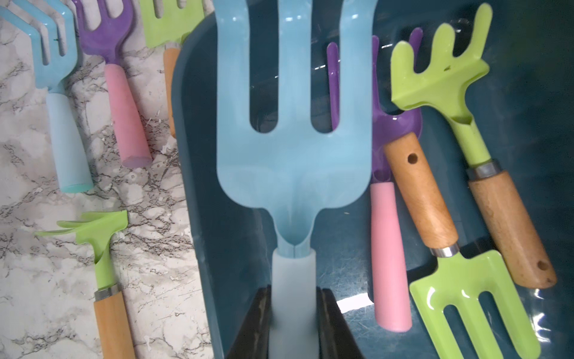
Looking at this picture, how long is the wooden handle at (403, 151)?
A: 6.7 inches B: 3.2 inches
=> B: 3.2 inches
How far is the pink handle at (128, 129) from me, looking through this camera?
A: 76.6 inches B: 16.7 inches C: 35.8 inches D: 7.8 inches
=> D: 7.8 inches
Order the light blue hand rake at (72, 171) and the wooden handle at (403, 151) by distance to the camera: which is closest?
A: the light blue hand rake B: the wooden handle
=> B: the wooden handle
